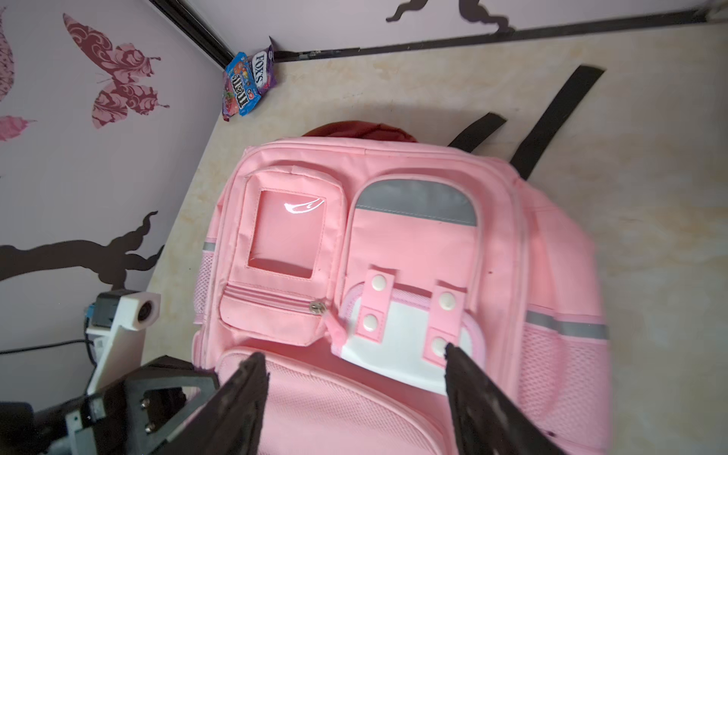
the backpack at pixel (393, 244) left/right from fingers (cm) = right by 3.2
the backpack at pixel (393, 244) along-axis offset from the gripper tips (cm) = 13.7
